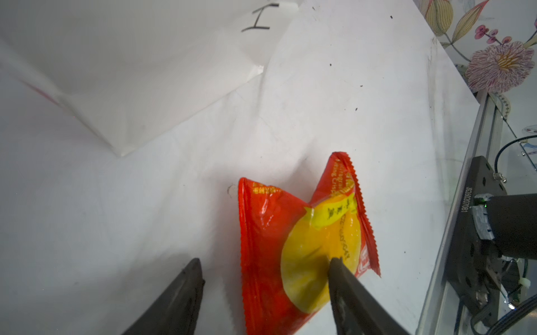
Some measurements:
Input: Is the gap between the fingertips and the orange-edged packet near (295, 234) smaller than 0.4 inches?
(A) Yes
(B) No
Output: (B)
